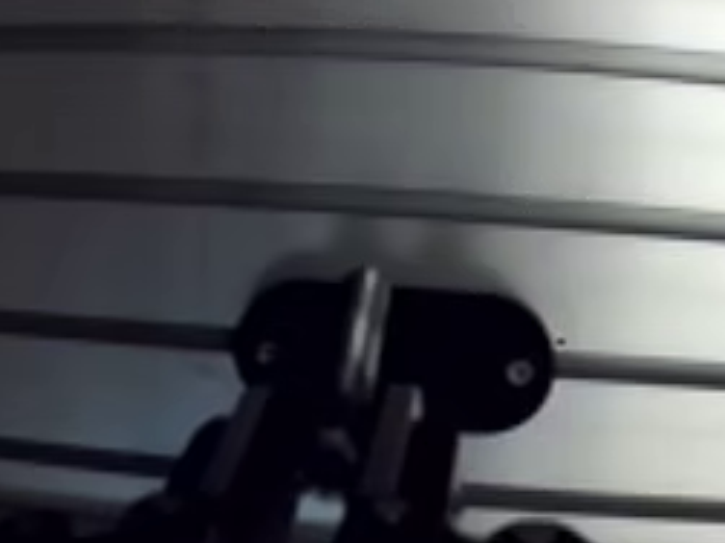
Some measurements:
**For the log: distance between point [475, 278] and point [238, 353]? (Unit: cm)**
8.2 centimeters

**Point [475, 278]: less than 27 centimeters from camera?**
no

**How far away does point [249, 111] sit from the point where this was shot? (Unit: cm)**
35.2 centimeters

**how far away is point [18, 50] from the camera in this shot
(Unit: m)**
0.360 meters

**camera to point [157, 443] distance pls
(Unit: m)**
0.389 meters

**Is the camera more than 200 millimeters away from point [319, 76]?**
yes

